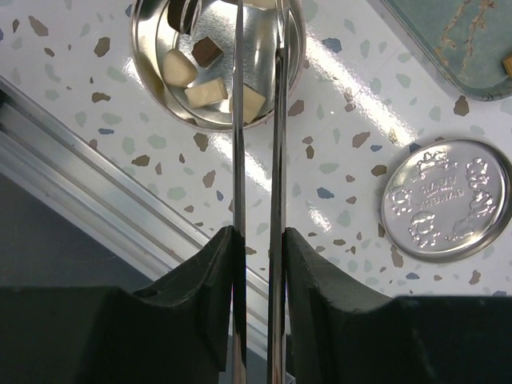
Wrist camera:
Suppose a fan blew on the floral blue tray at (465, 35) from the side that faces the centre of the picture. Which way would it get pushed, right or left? right
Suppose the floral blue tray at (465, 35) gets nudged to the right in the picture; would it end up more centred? no
